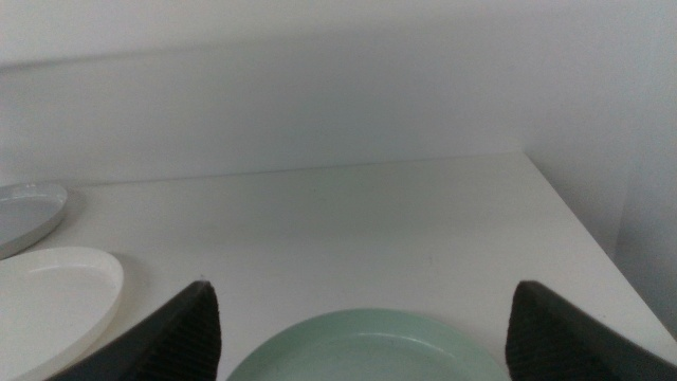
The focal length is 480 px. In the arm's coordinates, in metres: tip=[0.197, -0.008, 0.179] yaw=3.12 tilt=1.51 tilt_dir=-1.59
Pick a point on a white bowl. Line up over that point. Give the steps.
White bowl: pixel (48, 302)
Going straight down, the gripper lands: below the image
Error right in the image ≈ -0.287 m
Error up in the image ≈ 0.258 m
Image right, in the arm's axes = (cos(yaw), sin(yaw)) = (cos(3.12), sin(3.12)) = (-1.000, 0.022)
Image up, in the arm's axes = (-sin(yaw), cos(yaw)) = (-0.022, -1.000)
Move = error right * image right + error up * image up = -0.287 * (-1.000, 0.022) + 0.258 * (-0.022, -1.000) = (0.281, -0.264) m
Goal = tip + move = (0.197, -0.008) + (0.281, -0.264) = (0.478, -0.272) m
Distance to move = sqrt(0.281^2 + (-0.264)^2) = 0.386 m
Lined up to begin with (within 0.02 m)? 0.386 >= 0.02, so no
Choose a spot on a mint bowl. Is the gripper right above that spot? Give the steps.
Mint bowl: pixel (365, 349)
Going straight down, the gripper lands: below the image
Error right in the image ≈ -0.004 m
Error up in the image ≈ 0.176 m
Image right, in the arm's axes = (cos(yaw), sin(yaw)) = (cos(3.12), sin(3.12)) = (-1.000, 0.022)
Image up, in the arm's axes = (-sin(yaw), cos(yaw)) = (-0.022, -1.000)
Move = error right * image right + error up * image up = -0.004 * (-1.000, 0.022) + 0.176 * (-0.022, -1.000) = (0.000, -0.176) m
Goal = tip + move = (0.197, -0.008) + (0.000, -0.176) = (0.197, -0.184) m
Distance to move = sqrt(0.000^2 + (-0.176)^2) = 0.176 m
Lined up (within 0.02 m)? 0.176 >= 0.02, so no
